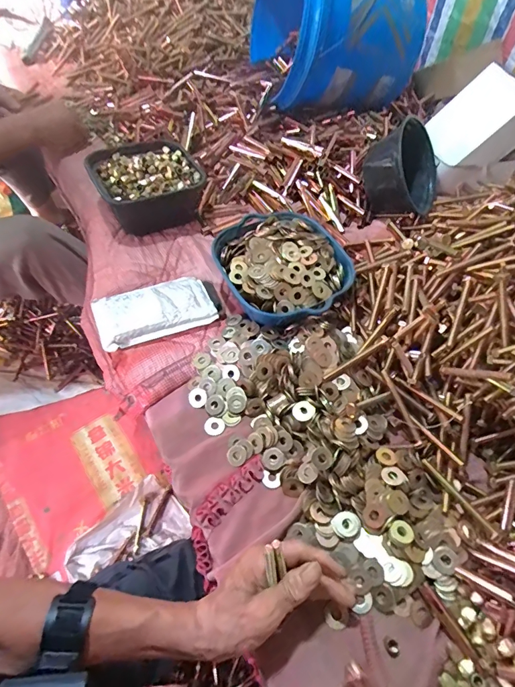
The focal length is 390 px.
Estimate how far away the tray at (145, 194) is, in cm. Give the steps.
Endpoints: (88, 175), (206, 176)
Actual size ≈ 20.6 cm
Apparent size = √((206 - 88)² + (176 - 175)²) = 118 px
Depth = focal length · actual size / apparent size = 390 · 20.6 / 118 = 68.1 cm
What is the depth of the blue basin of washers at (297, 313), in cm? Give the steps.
Endpoints: (252, 213), (316, 315)
Actual size ≈ 18.3 cm
Apparent size = √((316 - 252)² + (315 - 213)²) = 120 px
Depth = focal length · actual size / apparent size = 390 · 18.3 / 120 = 59.5 cm
